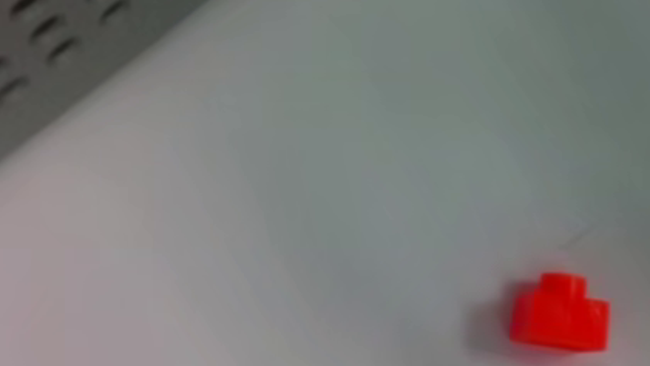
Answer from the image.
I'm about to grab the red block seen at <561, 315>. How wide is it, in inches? About 0.8 inches across.
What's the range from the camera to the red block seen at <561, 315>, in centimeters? It's about 18.0 centimeters away.
